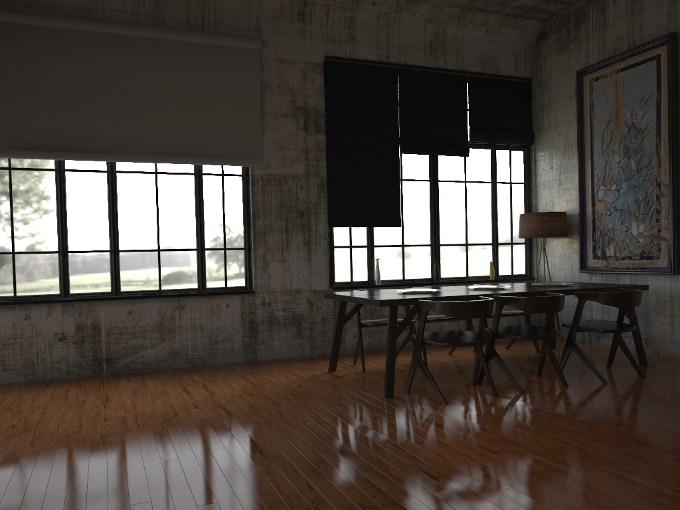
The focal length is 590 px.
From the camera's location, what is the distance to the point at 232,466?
410cm

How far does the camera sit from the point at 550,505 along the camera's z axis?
3.34m

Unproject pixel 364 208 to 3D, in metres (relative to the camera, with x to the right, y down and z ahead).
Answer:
(0.37, -0.99, 8.95)

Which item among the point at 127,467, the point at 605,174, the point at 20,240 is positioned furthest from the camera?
the point at 605,174

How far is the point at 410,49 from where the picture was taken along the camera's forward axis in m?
9.18

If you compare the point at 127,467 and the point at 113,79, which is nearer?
the point at 127,467

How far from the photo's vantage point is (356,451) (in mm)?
4343

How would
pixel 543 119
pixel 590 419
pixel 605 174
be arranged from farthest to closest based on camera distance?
pixel 543 119
pixel 605 174
pixel 590 419

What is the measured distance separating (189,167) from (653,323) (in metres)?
6.70

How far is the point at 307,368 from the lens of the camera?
7.66 meters

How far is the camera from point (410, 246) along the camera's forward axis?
9338mm

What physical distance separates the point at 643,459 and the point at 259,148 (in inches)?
241

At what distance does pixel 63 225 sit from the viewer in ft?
24.4

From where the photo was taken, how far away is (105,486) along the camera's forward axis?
380cm

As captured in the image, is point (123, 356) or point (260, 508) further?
point (123, 356)

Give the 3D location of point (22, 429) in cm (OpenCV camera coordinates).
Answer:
(-277, 137, 515)

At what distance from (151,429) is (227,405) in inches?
36.3

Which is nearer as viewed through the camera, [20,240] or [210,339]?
[20,240]

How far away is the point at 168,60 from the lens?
7.77 m

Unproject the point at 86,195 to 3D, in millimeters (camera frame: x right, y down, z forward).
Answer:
(-3259, -1009, 7572)

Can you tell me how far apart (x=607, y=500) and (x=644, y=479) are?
48 cm

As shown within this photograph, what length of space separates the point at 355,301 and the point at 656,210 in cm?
445

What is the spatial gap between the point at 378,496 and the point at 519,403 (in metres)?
2.57
